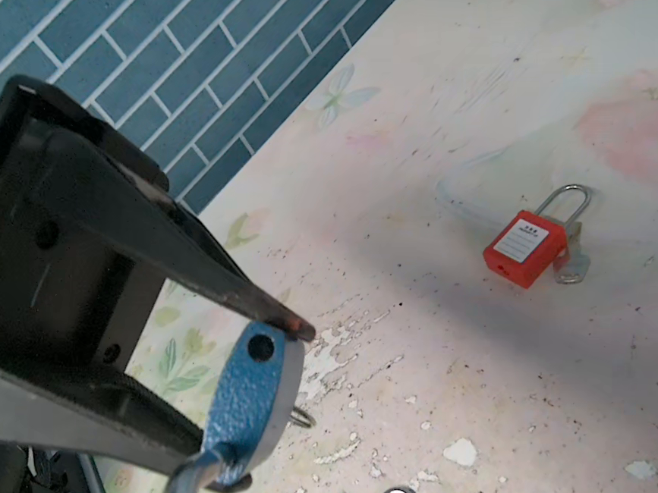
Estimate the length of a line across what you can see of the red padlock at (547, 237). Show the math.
Real size: about 4.4 cm
Edges: (521, 211), (565, 255)
Size in pixels = sqrt((565 - 521)^2 + (255 - 211)^2) = 62 px
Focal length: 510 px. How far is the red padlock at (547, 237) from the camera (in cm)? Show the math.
Distance from the camera = focal length * real size / size in pixels = 510 * 4.4 / 62 = 36.2 cm
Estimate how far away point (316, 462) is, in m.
0.397
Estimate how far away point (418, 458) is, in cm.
35.7
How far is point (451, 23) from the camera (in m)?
0.621
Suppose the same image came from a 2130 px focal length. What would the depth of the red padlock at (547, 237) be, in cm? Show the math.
Distance from the camera = focal length * real size / size in pixels = 2130 * 4.4 / 62 = 151.2 cm
